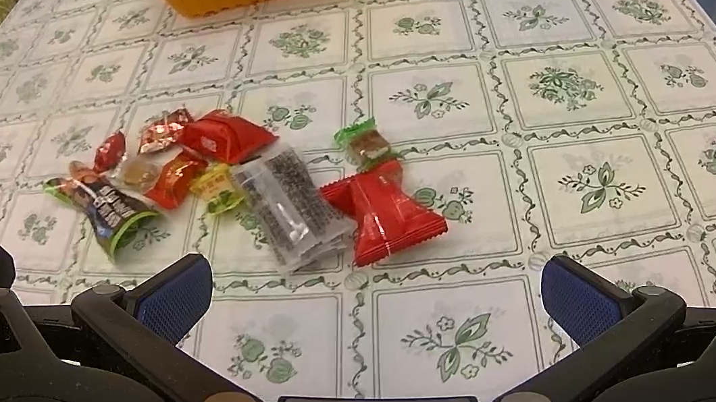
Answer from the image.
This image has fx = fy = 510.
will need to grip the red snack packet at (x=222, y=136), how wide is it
3.3 centimetres
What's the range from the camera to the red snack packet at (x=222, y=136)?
32.4 centimetres
